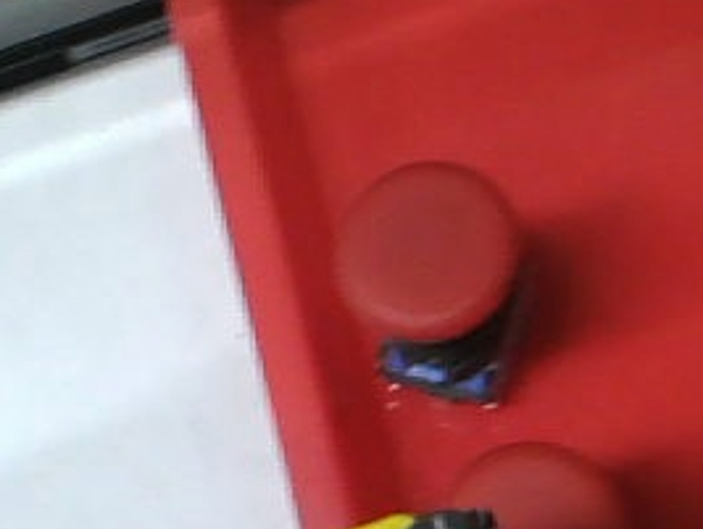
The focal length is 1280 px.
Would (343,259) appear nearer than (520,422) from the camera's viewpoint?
Yes

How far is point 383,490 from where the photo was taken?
1.021 ft

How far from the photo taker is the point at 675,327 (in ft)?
1.052

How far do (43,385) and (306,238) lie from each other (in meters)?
0.085

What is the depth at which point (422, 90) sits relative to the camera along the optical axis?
0.357 metres

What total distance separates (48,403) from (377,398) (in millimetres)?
93

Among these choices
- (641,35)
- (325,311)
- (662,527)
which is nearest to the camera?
(662,527)

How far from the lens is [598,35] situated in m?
0.351

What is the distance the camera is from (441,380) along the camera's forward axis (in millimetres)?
301

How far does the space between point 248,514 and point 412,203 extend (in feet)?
0.357

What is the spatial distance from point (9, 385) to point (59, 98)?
85 millimetres

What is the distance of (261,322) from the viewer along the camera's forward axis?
0.316m

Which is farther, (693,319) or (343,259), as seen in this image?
(693,319)

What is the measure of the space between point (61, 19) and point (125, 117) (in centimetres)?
3.1

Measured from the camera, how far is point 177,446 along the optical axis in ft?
1.122

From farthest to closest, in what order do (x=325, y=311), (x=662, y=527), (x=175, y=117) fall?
(x=175, y=117)
(x=325, y=311)
(x=662, y=527)

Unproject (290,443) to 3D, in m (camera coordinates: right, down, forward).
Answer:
(-0.014, 0.042, 0.303)

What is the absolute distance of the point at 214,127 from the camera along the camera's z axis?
0.337 m

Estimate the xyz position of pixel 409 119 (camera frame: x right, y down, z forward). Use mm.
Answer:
(16, -39, 355)

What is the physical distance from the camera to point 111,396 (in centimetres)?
35.0

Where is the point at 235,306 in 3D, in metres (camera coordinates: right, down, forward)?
(-0.032, 0.012, 0.353)

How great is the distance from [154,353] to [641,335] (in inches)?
5.14

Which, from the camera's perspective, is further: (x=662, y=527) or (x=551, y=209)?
(x=551, y=209)
